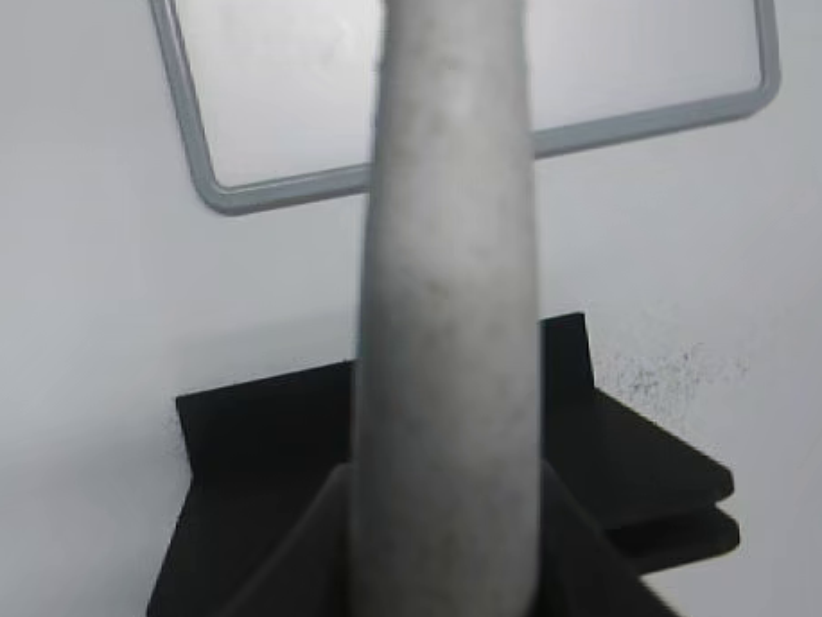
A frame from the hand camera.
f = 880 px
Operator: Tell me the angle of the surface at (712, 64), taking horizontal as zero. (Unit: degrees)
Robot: 1 degree.
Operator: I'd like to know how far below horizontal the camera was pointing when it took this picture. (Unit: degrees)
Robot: 80 degrees.
